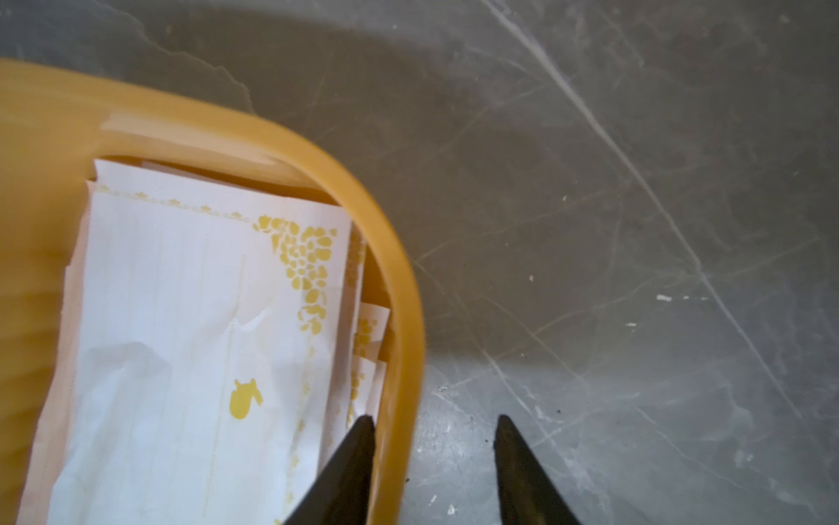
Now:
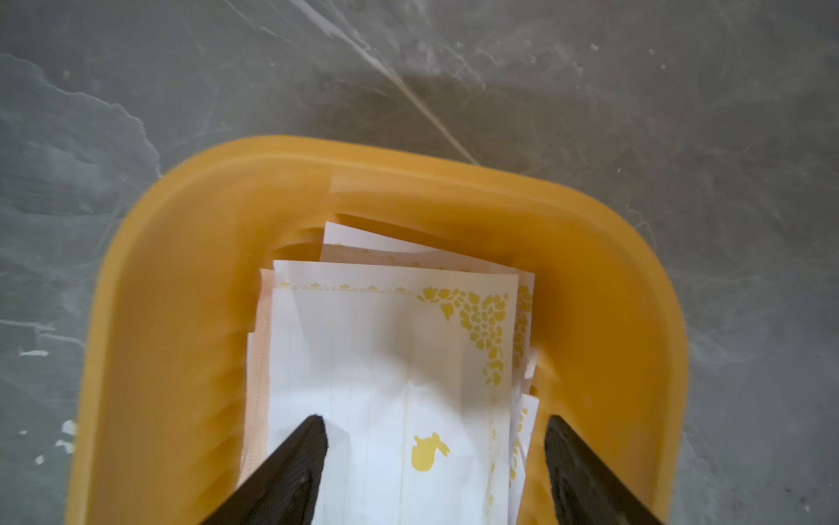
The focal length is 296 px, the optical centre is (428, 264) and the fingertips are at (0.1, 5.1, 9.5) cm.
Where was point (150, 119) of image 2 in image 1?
[255, 86]
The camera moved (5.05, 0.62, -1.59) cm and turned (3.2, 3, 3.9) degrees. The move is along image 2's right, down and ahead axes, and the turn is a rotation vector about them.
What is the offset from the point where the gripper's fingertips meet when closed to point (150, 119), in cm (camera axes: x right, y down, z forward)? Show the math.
In image 1: (255, 86)
Lens distortion: small
Without the rotation = (255, 86) rotated by (-3.2, -3, -3.9) degrees = (228, 115)
Shift in x = 228 − 150 = 78 px
Pixels from centre = 228 − 428 = -200 px
Depth = (focal length × move right − pixels from centre × move ahead) ÷ shift = (296 × 5.05 − (-200) × (-1.59)) ÷ 78 = (1494.8 − 318) ÷ 78 = 1176.8 ÷ 78 = 15.1 cm
Right of the camera ≈ -14.3 cm
Down from the camera ≈ -6.9 cm
From the fingertips = (right, down, depth) − fingertips = (-14.3, -6.9, 15.1) − (0.1, 5.1, 9.5) = (-14.4, -12.0, 5.6) cm
Between the fingers? no
